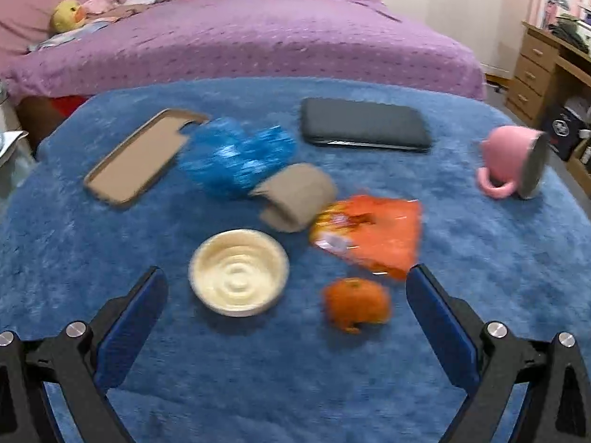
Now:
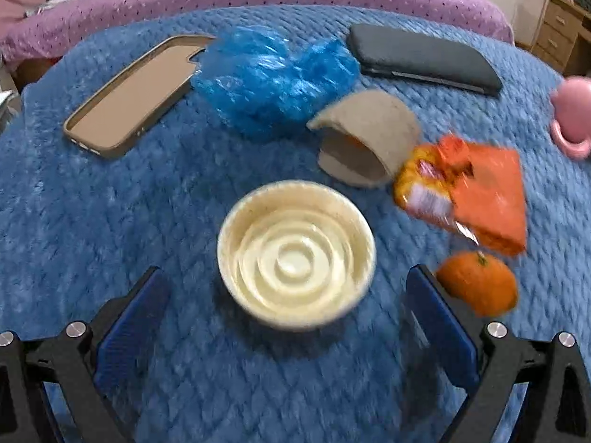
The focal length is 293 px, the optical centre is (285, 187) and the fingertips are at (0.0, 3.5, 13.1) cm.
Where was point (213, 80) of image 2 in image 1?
[189, 162]
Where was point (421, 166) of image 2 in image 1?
[332, 217]
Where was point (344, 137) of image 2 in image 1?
[271, 202]
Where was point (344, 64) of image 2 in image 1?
[284, 145]
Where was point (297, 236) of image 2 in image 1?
[240, 263]
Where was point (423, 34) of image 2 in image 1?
[367, 101]
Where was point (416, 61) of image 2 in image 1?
[353, 130]
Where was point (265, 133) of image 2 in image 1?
[226, 196]
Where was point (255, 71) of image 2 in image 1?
[217, 157]
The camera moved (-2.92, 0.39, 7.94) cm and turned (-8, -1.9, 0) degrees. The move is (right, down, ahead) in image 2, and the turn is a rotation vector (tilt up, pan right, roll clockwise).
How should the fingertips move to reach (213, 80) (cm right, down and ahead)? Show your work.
Match in image 1: (189, 162)
Lens distortion: too large to triangulate
Depth: about 14.0 cm
Right of the camera: about -3.7 cm
Down from the camera: about -5.5 cm
From the fingertips = (right, down, depth) - fingertips = (-3.7, -5.5, 14.0) - (0.0, 3.5, 13.1) = (-3.7, -9.0, 0.9) cm
Between the fingers? no
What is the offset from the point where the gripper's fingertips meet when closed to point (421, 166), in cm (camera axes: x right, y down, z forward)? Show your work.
Match in image 1: (332, 217)
Lens distortion: too large to triangulate
Depth: about 14.5 cm
Right of the camera: about 7.3 cm
Down from the camera: about -1.1 cm
From the fingertips = (right, down, depth) - fingertips = (7.3, -1.1, 14.5) - (0.0, 3.5, 13.1) = (7.3, -4.6, 1.4) cm
Between the fingers? no
